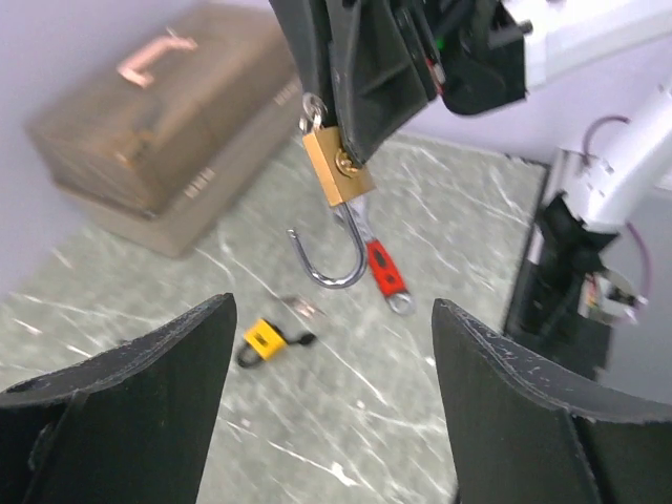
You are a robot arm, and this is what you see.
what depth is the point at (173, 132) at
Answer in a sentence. Seen from the camera, the point at (173, 132) lies at a depth of 61.5 centimeters.
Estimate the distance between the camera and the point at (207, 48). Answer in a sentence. The camera is separated from the point at (207, 48) by 70.5 centimeters.
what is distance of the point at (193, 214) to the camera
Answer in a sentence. The camera sees the point at (193, 214) at a depth of 69.1 centimeters.
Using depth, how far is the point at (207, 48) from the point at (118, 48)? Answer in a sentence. distance from the point at (207, 48) to the point at (118, 48) is roughly 16.2 centimeters
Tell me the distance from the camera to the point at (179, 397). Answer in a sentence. The point at (179, 397) appears at a camera distance of 10.3 centimeters.
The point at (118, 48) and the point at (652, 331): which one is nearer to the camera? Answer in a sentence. Comparing how far the point at (118, 48) and the point at (652, 331) are from the camera, the nearer is the point at (652, 331).
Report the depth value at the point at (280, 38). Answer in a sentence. The estimated depth of the point at (280, 38) from the camera is 74.4 centimeters.
